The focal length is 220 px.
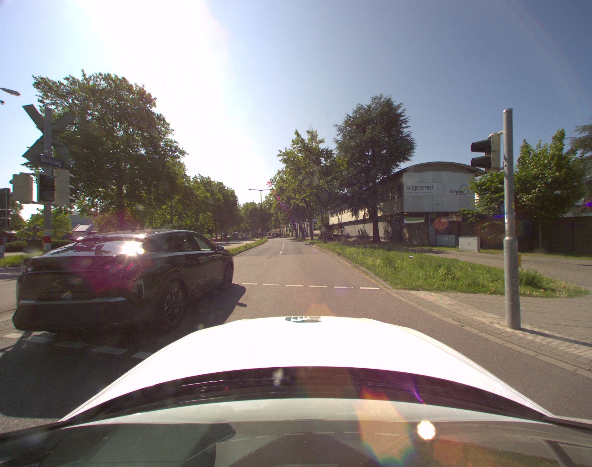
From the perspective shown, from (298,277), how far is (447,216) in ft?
92.9

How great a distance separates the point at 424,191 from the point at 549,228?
40.9 ft

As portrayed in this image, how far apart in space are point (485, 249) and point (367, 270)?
14.6 metres

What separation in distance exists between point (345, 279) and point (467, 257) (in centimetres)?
954

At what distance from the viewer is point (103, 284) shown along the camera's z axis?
96.4 inches

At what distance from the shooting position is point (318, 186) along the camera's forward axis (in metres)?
23.4

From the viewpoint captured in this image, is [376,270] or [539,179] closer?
[376,270]

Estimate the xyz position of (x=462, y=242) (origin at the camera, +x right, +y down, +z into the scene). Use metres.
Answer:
(11.28, 0.70, 15.40)

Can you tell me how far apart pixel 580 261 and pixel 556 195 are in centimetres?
559

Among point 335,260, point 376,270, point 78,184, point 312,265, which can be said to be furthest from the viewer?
point 78,184

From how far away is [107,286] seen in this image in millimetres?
2473

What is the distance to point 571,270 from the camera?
8.13 metres

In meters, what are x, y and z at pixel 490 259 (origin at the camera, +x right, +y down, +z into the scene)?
(9.60, 1.38, 11.21)

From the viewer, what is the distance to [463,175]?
87.4 feet

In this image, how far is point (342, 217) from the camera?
175 ft

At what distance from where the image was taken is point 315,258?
41.2ft

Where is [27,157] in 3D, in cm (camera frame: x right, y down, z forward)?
(-591, -159, 480)

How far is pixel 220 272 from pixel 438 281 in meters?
5.72

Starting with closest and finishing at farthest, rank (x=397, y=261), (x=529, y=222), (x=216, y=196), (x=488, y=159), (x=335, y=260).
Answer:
(x=488, y=159) < (x=397, y=261) < (x=335, y=260) < (x=529, y=222) < (x=216, y=196)

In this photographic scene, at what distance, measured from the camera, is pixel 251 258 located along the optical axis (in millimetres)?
13641

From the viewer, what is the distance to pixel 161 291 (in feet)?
10.8

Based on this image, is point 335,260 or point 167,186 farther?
point 167,186

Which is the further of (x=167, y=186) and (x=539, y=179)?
(x=167, y=186)
